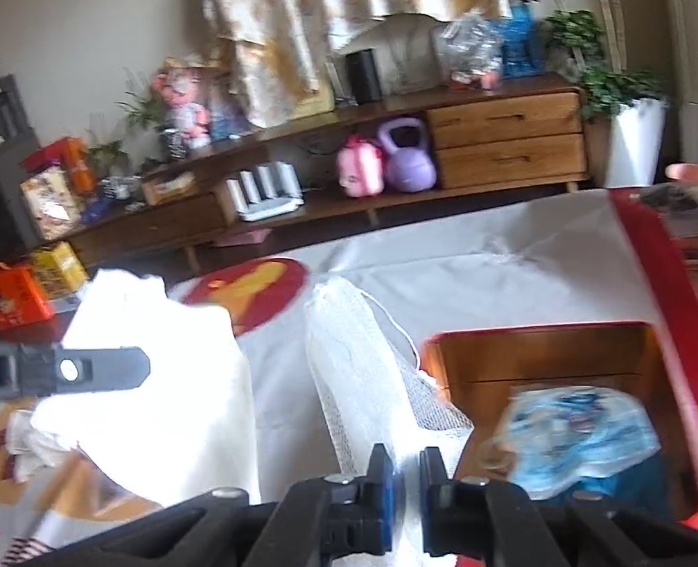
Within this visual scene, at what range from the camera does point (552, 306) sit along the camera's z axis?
48.8cm

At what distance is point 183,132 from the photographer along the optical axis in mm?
2055

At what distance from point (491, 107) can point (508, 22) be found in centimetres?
36.6

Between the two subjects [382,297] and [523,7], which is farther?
[523,7]

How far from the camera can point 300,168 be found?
2.14m

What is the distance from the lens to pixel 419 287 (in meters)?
0.58

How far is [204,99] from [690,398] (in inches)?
84.09

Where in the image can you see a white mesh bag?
(362,362)

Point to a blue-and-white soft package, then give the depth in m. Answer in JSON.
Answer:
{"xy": [579, 430], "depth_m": 0.280}

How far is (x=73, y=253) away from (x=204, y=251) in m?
0.67

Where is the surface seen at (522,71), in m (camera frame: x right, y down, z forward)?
(0.625, -0.810, 1.747)

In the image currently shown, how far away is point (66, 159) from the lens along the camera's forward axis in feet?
7.40

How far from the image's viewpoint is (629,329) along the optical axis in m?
0.34

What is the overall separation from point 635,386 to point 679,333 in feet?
0.27

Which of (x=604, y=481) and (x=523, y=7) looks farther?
(x=523, y=7)

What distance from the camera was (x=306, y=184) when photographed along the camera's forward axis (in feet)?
7.03

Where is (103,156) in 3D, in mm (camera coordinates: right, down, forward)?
(-1215, -643, 2300)

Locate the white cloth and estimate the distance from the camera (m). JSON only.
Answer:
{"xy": [170, 403], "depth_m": 0.206}

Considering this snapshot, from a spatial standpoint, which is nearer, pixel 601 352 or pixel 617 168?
pixel 601 352

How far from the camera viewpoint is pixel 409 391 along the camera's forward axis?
154 millimetres
